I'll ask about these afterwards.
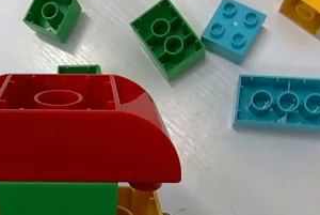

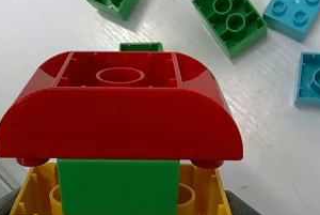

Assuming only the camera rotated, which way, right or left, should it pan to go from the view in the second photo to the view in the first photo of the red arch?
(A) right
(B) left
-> (A)
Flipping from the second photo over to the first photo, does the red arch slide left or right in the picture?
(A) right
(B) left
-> (B)
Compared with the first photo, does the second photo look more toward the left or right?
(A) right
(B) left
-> (B)
